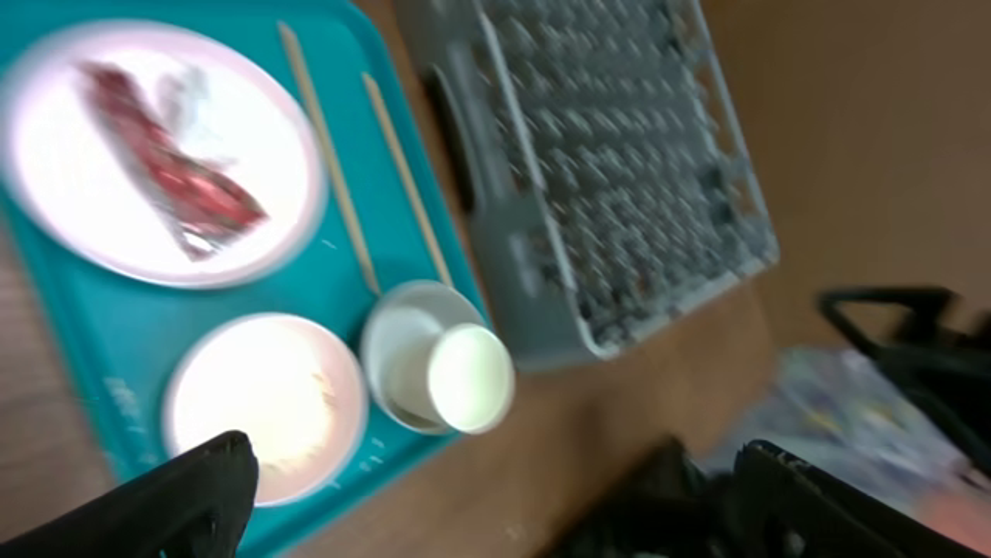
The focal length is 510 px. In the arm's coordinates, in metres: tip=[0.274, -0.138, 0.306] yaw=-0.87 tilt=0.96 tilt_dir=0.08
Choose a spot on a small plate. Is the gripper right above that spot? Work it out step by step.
Small plate: at (70, 185)
Going straight down, the gripper lands at: (190, 429)
Gap right in the image ≈ -0.090 m
Gap up in the image ≈ 0.145 m
Image right, in the arm's axes = (cos(yaw), sin(yaw)) = (cos(-0.87), sin(-0.87)) = (0.645, -0.764)
Image up, in the arm's axes = (-sin(yaw), cos(yaw)) = (0.764, 0.645)
Move = gap right × image right + gap up × image up = -0.090 × (0.645, -0.764) + 0.145 × (0.764, 0.645) = (0.053, 0.162) m
Target = tip + move = (0.274, -0.138) + (0.053, 0.162) = (0.327, 0.024) m
Distance to move = √(0.053² + 0.162²) = 0.170 m
Lined up (within 0.02 m)? 0.170 ≥ 0.02, so no
